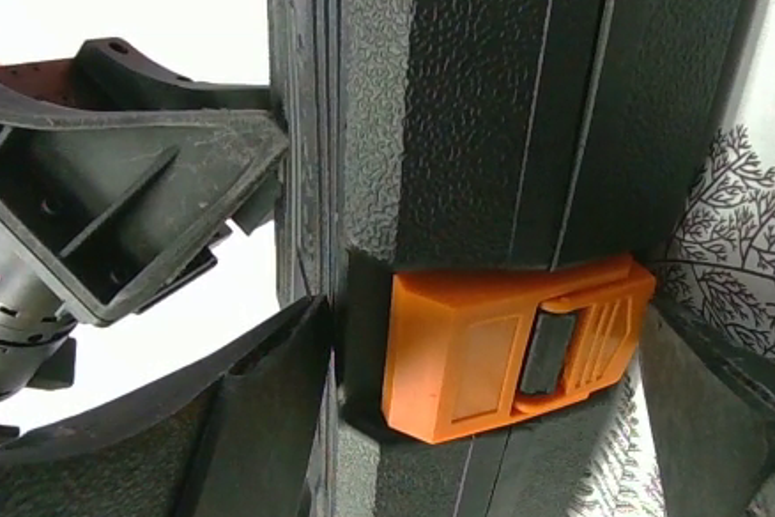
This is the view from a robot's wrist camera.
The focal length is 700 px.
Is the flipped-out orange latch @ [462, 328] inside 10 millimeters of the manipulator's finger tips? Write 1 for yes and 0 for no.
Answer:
0
